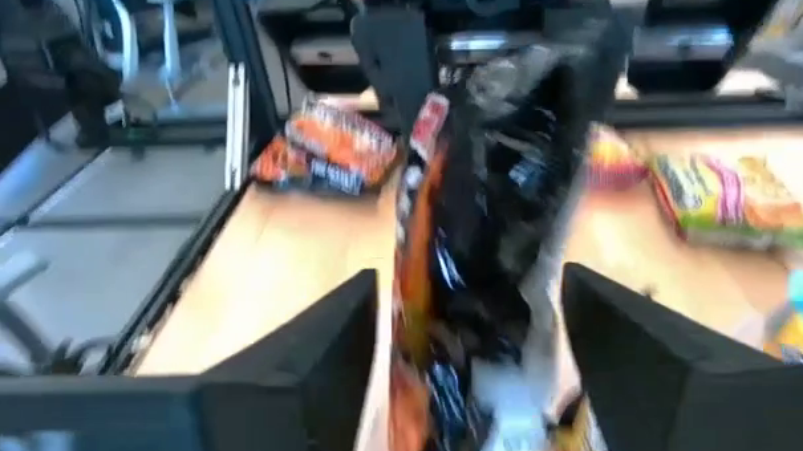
> In which lateral direction, left or right, does the packet at <729, 206> sit relative to the gripper? Answer in JSON.
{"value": "right"}
> Advance the TCP 50 cm along its approach direction: would it remain short of the packet at <729, 206>? Answer in JSON.
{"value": false}
